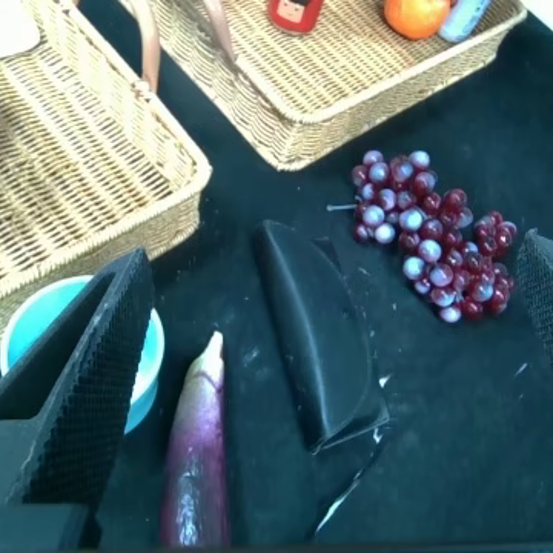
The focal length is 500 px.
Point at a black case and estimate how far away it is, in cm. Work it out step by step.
Pixel: (320, 346)
Edge pixels: (290, 227), (350, 440)
Size in pixels = sqrt((350 - 290)^2 + (440 - 227)^2) = 221 px
True size ≈ 16.8 cm
Depth = focal length * true size / size in pixels = 500 * 16.8 / 221 = 38.0 cm
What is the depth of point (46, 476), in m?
0.072
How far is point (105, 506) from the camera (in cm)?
30.4
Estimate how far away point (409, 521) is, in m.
0.347
